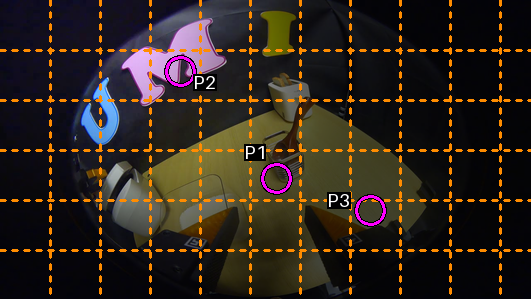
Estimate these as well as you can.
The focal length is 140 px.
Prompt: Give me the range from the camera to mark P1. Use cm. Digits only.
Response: 35.6

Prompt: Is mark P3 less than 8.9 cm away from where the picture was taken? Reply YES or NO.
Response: NO.

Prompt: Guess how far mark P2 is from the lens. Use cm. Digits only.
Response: 29.6

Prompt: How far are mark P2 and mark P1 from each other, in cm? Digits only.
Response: 50.0

